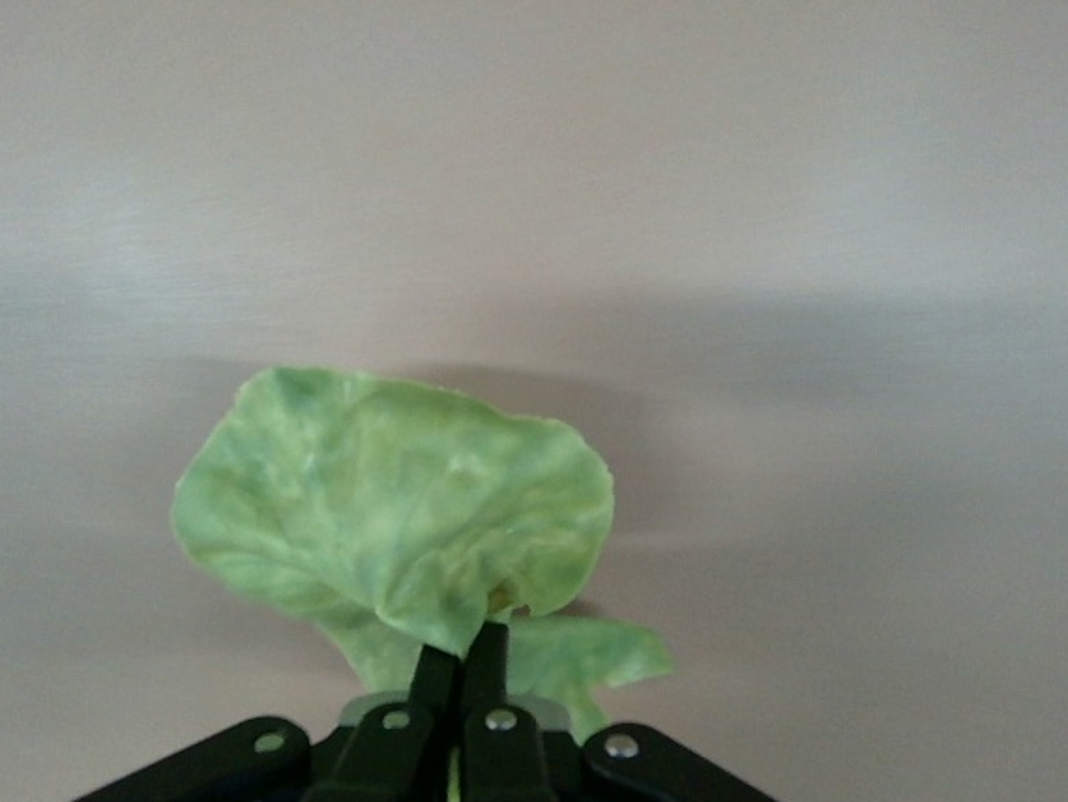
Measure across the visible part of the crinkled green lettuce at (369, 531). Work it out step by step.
Actual size ≈ 9.4 cm
Endpoints: (176, 488), (587, 580)
Apparent size = √((587 - 176)² + (580 - 488)²) = 421 px
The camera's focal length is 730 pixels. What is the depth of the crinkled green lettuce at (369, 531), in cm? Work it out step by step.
Distance = focal length × actual size / apparent size = 730 × 9.4 / 421 = 16.3 cm
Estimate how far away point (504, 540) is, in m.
0.155
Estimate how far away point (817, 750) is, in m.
0.227
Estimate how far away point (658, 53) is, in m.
0.198
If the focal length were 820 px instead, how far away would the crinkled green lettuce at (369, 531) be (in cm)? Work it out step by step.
Distance = focal length × actual size / apparent size = 820 × 9.4 / 421 = 18.3 cm
